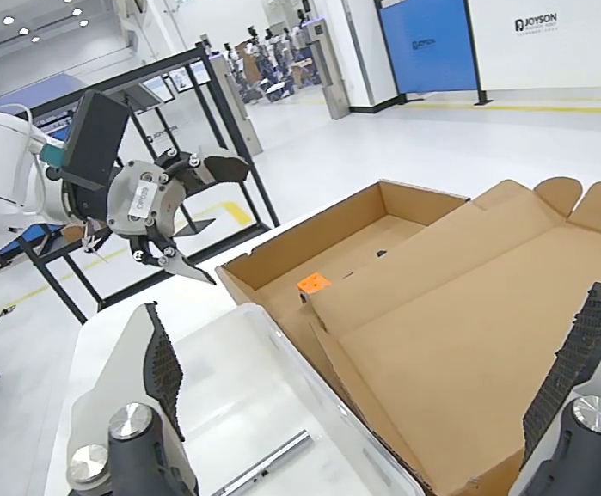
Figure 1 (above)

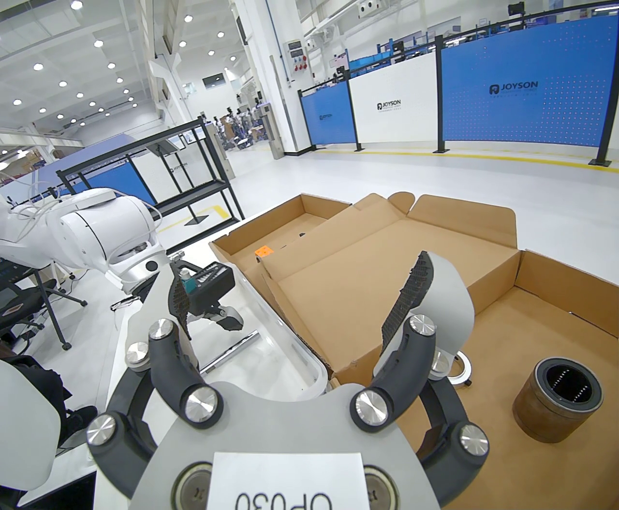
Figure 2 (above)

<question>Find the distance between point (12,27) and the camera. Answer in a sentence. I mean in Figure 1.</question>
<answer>It's roughly 18.9 ft from the lens.</answer>
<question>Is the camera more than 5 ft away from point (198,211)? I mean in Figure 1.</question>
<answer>Yes</answer>
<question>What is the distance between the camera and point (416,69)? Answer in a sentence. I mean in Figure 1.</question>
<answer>I'd estimate 13.2 ft.</answer>
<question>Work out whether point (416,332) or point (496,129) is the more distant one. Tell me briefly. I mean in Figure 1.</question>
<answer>Point (496,129), by depth.</answer>
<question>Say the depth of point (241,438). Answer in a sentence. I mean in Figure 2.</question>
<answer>That's 0.2 ft.</answer>
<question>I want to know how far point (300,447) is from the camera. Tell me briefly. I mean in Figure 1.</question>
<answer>1.2 ft from the camera.</answer>
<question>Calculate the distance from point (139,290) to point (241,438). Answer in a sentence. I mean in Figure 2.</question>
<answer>I get 1.0 ft.</answer>
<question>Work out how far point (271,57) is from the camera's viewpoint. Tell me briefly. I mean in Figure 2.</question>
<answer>Close to 12.2 ft.</answer>
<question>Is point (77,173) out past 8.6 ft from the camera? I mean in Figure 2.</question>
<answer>No</answer>
